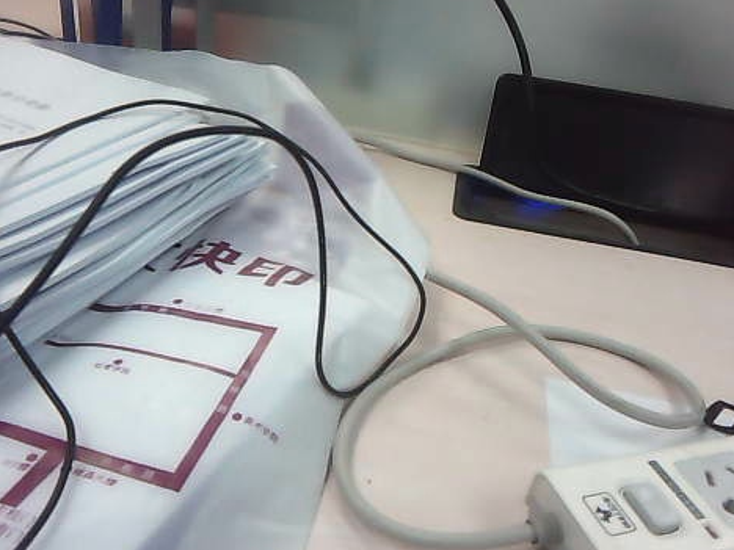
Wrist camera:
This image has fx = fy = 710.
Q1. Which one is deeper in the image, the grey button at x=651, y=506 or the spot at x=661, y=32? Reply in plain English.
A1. the spot at x=661, y=32

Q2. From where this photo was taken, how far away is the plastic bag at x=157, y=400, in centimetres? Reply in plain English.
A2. I'd say 28.4 cm.

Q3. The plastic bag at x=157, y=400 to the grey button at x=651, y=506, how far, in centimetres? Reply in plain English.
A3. I'd say 19.3 cm.

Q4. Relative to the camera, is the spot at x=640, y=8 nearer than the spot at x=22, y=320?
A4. Nope

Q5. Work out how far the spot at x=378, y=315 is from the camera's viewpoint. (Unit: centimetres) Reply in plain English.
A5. I'd estimate 36.1 cm.

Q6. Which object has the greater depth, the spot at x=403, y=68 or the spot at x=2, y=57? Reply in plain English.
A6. The spot at x=403, y=68 is the more distant one.

